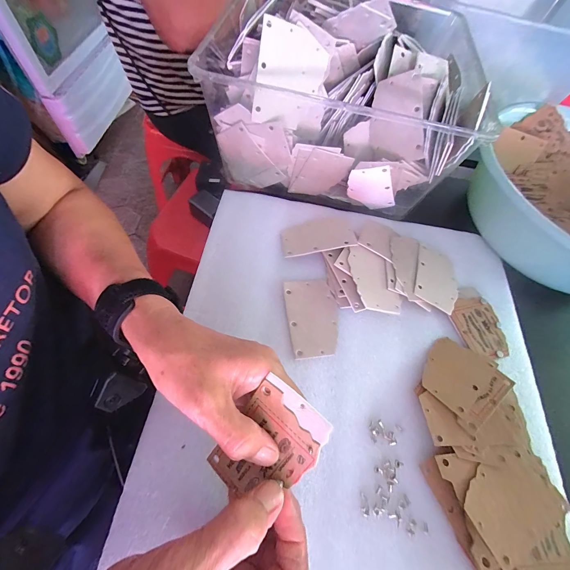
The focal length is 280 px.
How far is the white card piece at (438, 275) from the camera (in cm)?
33.7
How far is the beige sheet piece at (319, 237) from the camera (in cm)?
34.3
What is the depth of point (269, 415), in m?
0.18
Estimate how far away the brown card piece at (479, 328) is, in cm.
31.7
